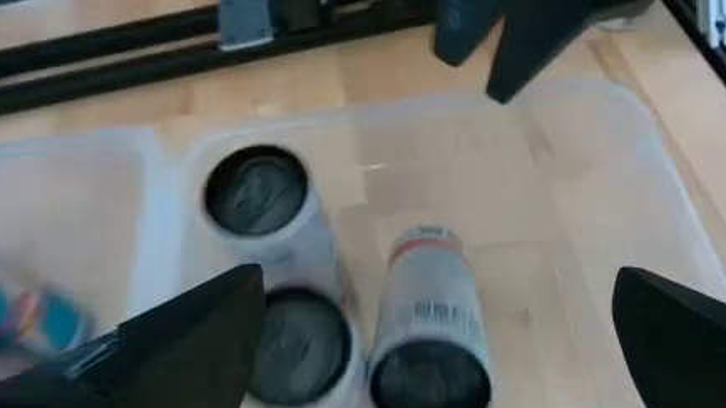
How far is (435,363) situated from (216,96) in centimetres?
38.2

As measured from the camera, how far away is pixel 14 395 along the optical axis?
59 mm

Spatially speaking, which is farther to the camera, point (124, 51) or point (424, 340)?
point (124, 51)

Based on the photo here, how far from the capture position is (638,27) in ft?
1.675

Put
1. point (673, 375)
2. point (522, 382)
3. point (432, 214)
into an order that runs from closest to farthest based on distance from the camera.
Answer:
point (673, 375) → point (522, 382) → point (432, 214)

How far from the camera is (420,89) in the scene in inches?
19.66

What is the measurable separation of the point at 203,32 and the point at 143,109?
109 mm

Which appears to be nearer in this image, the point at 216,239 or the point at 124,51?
the point at 216,239

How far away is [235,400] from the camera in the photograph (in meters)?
0.093

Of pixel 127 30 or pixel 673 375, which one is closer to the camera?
pixel 673 375

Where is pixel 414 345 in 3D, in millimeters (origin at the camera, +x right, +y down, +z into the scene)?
(22, 60, 232)

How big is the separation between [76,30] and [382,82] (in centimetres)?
34.7

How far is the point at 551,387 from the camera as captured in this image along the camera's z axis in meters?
0.356

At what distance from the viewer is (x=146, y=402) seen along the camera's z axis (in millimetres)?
66

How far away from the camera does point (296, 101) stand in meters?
0.509

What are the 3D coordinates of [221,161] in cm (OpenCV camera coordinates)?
(-7.4, -2.2, 28.4)

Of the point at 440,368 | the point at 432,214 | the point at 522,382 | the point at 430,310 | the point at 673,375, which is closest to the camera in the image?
the point at 673,375

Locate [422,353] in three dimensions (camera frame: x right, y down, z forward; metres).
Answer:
(0.025, 0.064, 0.230)

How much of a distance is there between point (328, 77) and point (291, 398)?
1.184 feet

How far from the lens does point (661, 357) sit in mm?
88

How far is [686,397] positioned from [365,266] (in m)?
0.336

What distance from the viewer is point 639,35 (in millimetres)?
504

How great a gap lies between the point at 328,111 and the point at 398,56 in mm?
93
